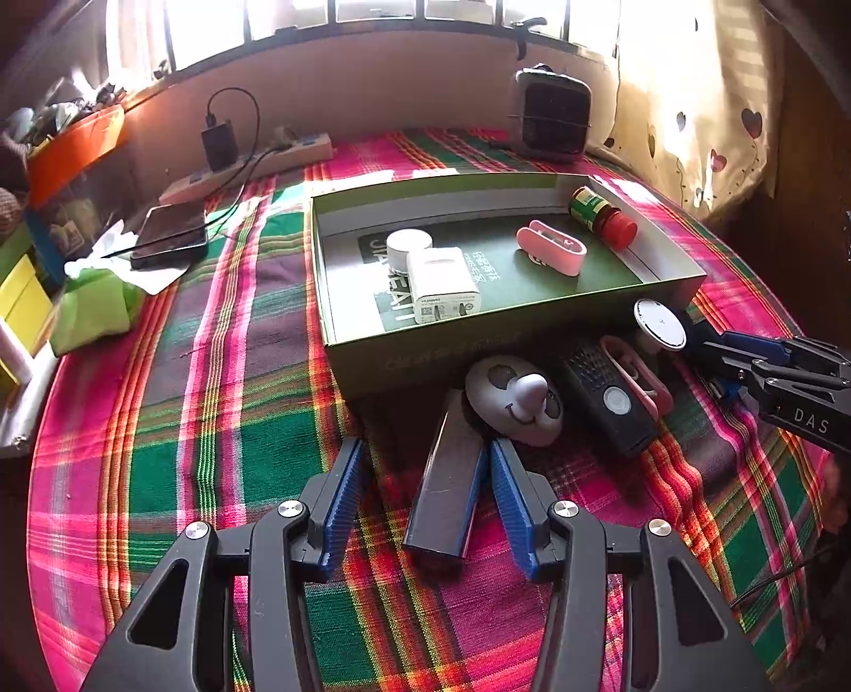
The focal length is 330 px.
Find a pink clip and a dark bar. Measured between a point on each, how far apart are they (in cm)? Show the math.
Pink clip: at (551, 246), depth ≈ 19.3 cm
Dark bar: at (444, 487), depth ≈ 10.6 cm
Gap across the image ≈ 14.0 cm
Depth gap = 19.3 - 10.6 = 8.7 cm
Straight-line distance = √(gap across the image² + depth gap²) = √(14.0² + 8.7²) = 16.5 cm
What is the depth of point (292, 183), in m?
0.309
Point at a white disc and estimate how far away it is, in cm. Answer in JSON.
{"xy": [660, 324], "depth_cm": 13.1}
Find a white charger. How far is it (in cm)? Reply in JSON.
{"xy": [444, 287], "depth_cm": 15.5}
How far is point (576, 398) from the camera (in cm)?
12.3
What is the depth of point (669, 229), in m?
0.271
